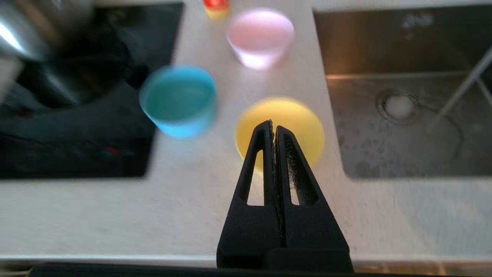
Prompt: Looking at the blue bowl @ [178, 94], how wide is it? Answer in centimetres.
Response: 12.0cm

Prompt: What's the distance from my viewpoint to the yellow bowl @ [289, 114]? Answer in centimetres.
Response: 38.2cm

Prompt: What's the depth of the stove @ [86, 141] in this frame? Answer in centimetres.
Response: 41.1cm

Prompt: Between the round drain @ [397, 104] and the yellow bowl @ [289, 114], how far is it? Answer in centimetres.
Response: 41.6cm

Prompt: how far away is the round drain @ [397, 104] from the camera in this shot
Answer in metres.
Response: 0.638m

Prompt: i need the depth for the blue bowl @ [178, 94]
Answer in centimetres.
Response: 43.9cm

